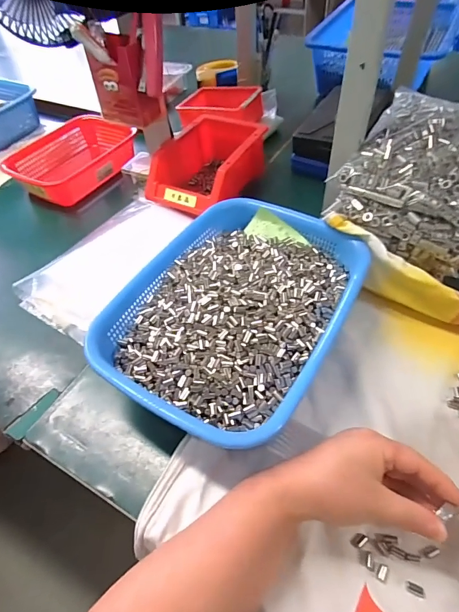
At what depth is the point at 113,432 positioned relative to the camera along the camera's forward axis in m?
0.369

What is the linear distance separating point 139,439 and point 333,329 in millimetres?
220

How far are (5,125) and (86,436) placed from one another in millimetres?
676

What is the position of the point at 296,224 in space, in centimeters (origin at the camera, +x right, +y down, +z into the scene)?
(8.3, -10.1, 45.7)

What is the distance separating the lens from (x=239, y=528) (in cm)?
25.5

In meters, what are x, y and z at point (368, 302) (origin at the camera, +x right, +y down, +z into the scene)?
(0.168, -0.004, 0.446)

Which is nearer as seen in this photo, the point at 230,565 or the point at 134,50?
the point at 230,565

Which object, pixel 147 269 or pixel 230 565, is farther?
pixel 147 269

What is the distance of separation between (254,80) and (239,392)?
70.8cm

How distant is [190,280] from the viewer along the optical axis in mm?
405

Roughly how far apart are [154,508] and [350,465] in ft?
0.546

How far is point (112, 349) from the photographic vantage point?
14.75 inches

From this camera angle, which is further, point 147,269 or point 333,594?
point 147,269

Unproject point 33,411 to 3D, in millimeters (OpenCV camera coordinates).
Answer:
(-203, 109, 384)

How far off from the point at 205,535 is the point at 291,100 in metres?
0.855

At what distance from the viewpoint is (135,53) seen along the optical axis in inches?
17.80

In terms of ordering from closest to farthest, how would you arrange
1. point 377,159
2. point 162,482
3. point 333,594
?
point 333,594 → point 162,482 → point 377,159

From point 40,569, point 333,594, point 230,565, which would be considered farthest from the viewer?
point 40,569

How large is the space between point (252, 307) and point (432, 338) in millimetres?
212

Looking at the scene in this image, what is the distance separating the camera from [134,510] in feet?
1.045

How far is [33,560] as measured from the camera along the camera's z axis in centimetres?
104.1

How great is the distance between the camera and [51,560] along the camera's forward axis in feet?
3.467

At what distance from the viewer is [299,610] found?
26.9cm
